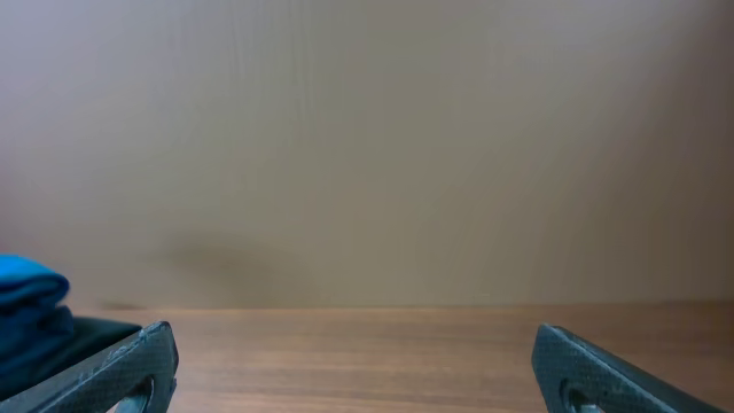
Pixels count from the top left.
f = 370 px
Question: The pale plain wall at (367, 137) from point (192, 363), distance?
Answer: The pale plain wall at (367, 137) and point (192, 363) are 42.6 cm apart.

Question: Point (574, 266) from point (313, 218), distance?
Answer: Point (574, 266) and point (313, 218) are 42.0 cm apart.

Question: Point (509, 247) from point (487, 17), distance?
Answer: Point (509, 247) and point (487, 17) are 33.5 cm apart.

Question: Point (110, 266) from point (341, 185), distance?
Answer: Point (110, 266) and point (341, 185) are 52.3 cm apart.

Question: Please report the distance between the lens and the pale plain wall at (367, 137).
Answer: Seen from the camera, the pale plain wall at (367, 137) lies at a depth of 57.6 cm.

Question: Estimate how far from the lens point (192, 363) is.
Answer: The estimated depth of point (192, 363) from the camera is 54.4 cm.

